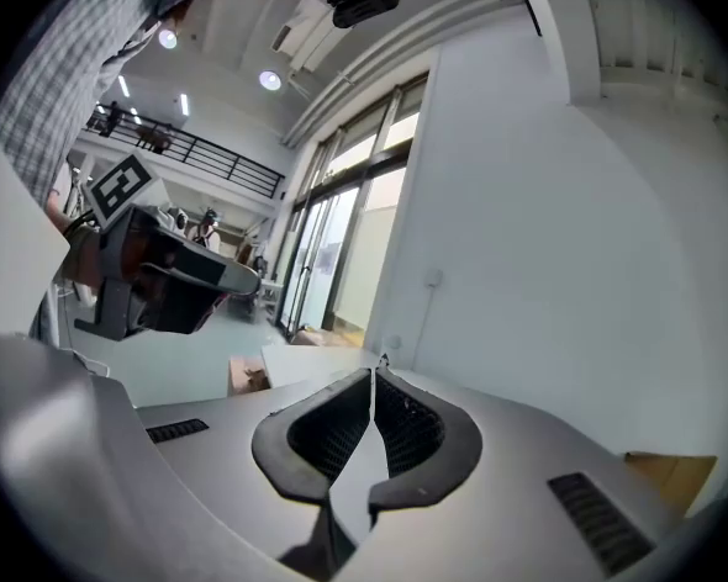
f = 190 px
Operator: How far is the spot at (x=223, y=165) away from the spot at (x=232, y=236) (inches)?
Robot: 76.9 inches
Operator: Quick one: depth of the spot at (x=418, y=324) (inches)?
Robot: 37.7 inches
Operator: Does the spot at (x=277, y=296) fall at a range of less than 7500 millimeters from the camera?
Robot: Yep
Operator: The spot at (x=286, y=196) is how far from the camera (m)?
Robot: 3.943 meters
